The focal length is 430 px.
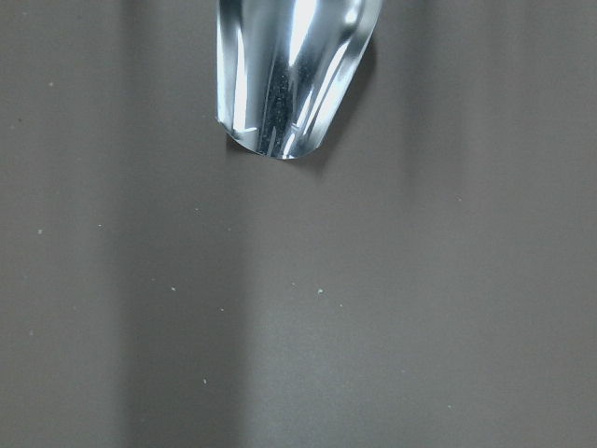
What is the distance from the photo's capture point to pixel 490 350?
29.9 centimetres

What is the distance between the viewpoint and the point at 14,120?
0.30 m

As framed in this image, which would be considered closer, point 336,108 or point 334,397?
point 336,108

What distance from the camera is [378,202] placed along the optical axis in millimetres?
296

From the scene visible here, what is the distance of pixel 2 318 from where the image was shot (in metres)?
0.31

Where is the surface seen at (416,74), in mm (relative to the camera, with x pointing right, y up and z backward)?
(79, 100, -290)

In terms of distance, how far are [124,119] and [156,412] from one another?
0.682 feet

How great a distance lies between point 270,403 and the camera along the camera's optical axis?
1.004 ft

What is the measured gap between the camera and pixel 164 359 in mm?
307

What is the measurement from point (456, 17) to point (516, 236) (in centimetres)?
15.3

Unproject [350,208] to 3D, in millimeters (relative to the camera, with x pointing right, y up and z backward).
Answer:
(35, 10, -297)

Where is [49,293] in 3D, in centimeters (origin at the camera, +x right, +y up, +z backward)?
(-17.8, -5.0, -30.6)

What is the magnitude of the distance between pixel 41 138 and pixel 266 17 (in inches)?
6.97

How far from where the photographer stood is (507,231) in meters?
0.29

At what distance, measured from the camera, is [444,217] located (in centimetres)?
29.5

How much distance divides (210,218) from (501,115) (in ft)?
0.69

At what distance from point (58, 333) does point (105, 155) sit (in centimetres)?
13.2

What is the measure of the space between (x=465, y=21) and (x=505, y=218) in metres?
0.14

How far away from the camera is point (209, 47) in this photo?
294 millimetres

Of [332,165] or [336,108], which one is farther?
[332,165]
